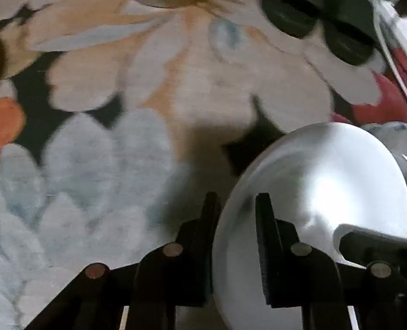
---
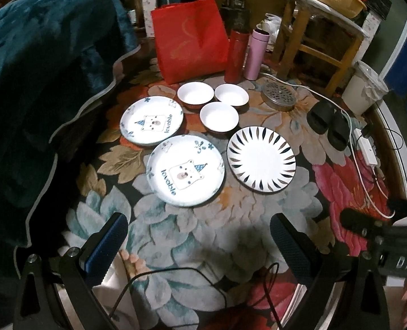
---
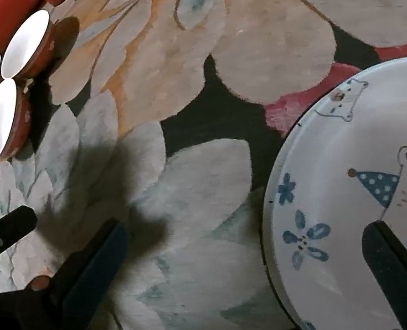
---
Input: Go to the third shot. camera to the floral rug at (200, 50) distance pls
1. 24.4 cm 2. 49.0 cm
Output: 1.
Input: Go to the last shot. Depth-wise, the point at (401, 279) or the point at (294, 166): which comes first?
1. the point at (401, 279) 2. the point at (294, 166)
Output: 1.
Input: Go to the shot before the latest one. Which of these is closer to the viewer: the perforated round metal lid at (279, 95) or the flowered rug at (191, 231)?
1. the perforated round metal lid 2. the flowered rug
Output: 2.
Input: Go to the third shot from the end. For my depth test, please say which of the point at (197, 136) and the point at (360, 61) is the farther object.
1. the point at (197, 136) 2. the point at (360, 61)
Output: 2.
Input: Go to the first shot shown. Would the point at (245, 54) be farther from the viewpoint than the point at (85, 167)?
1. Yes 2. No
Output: 1.
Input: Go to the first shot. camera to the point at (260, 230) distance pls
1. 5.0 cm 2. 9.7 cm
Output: 2.
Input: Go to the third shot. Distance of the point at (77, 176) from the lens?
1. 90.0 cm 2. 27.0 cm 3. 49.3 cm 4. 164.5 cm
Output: 2.
